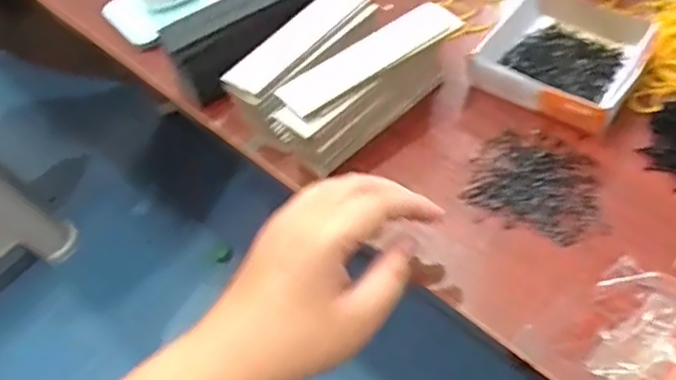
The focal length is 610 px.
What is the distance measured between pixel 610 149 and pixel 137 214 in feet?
3.934

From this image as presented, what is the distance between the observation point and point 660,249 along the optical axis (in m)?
0.343

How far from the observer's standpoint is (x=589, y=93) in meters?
0.419

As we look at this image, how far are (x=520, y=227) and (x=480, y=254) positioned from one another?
1.23 inches

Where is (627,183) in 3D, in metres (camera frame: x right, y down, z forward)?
(0.190, -0.004, 0.377)

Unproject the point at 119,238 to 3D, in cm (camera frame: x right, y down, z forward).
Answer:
(-46.9, 10.8, 142.8)

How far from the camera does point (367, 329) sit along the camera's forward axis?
0.300 meters

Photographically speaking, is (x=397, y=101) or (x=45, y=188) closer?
(x=397, y=101)

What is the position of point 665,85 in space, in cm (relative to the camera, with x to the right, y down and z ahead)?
(24.2, -7.8, 42.2)

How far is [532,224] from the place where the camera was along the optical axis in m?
0.369

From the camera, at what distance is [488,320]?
1.097 feet

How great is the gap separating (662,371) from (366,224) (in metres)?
0.172

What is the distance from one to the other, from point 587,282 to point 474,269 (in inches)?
2.62

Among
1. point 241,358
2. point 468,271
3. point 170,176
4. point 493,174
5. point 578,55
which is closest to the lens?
point 241,358

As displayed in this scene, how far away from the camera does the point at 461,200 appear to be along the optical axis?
390 millimetres

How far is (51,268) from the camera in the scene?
140.0 cm

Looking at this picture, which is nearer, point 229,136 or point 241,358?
point 241,358

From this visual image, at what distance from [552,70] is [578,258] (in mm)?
163

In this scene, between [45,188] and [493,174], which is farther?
[45,188]

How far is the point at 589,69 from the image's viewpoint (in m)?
0.439

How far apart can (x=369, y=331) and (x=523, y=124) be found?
8.08 inches

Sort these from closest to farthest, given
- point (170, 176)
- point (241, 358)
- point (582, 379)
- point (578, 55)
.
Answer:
point (241, 358), point (582, 379), point (578, 55), point (170, 176)

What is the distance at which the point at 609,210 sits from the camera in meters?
0.367
